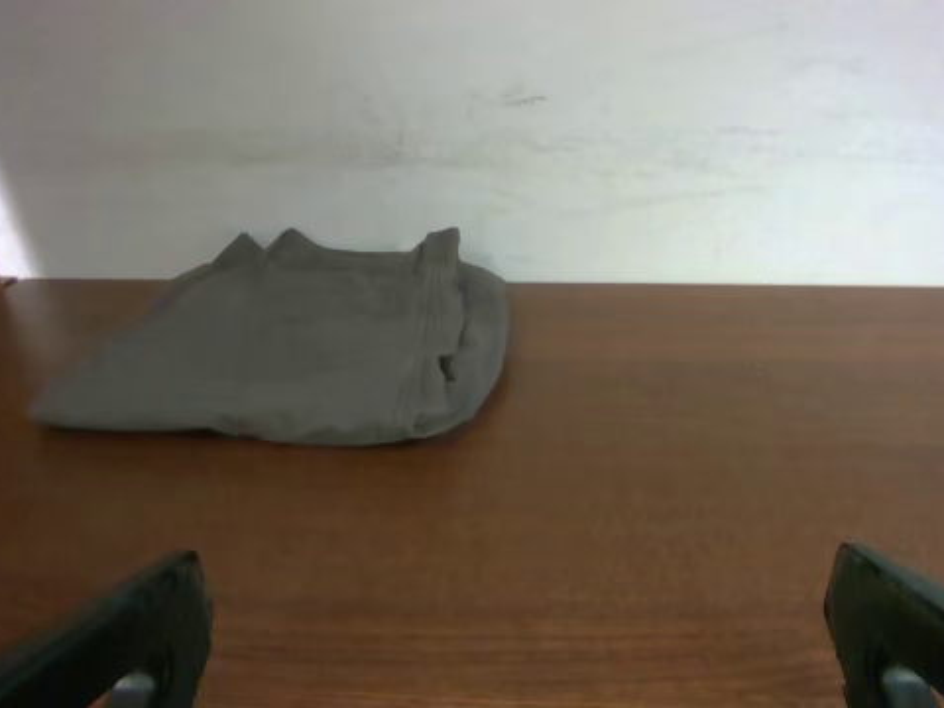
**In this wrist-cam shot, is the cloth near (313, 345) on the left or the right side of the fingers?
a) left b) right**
a

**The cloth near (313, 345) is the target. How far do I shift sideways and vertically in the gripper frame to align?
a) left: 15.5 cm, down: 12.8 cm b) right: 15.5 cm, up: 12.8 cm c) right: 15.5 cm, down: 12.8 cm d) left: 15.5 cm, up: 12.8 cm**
a

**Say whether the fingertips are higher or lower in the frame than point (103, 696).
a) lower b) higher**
b

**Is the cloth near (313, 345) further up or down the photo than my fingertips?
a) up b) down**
a

